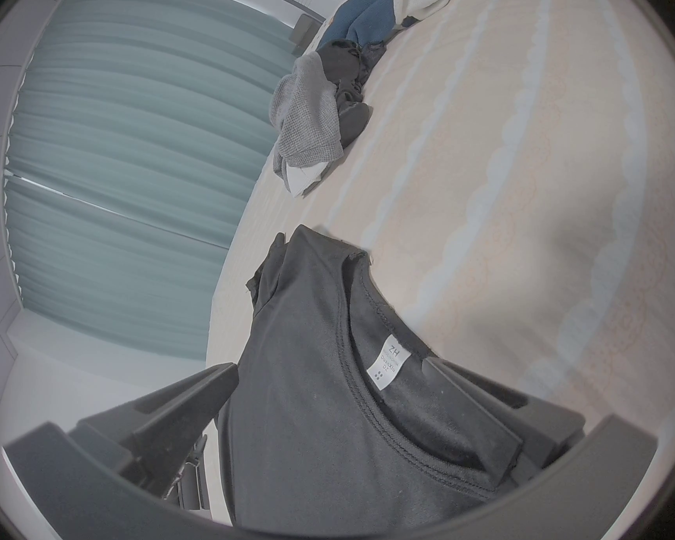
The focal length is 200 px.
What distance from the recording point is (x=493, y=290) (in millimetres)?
88

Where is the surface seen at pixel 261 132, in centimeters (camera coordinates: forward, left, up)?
(114.7, 50.6, 92.9)

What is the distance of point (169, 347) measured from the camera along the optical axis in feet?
5.847

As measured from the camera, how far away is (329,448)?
0.438 ft

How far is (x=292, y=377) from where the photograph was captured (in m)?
0.198

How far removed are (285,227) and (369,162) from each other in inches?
7.67

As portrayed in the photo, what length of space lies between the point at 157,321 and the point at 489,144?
8.121ft

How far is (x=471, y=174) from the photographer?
0.352ft

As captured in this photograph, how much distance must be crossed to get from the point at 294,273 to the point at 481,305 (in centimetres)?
20.4

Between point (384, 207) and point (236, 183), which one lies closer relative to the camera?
point (384, 207)

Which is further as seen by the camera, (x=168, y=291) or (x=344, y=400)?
(x=168, y=291)

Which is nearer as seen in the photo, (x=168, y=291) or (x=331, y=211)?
(x=331, y=211)

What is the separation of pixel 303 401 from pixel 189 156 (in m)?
1.550

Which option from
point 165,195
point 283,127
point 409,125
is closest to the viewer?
point 409,125

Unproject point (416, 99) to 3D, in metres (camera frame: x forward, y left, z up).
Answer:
(0.160, -0.083, 0.171)

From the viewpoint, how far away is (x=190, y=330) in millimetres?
1781

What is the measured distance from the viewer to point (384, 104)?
0.205m

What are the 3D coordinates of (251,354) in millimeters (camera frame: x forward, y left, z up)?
(307, 141, -142)

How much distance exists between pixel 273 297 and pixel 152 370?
8.420ft

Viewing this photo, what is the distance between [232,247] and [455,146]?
1066 millimetres

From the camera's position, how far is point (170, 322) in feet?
5.340

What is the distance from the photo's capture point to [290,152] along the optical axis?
23.6 centimetres

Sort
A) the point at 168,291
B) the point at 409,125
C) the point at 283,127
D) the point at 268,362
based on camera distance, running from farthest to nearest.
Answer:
the point at 168,291 > the point at 268,362 > the point at 283,127 > the point at 409,125
